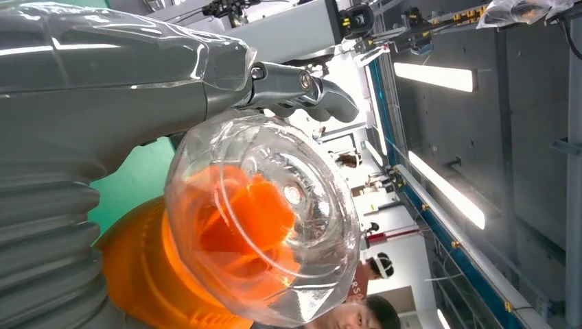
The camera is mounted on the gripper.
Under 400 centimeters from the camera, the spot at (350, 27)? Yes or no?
Yes
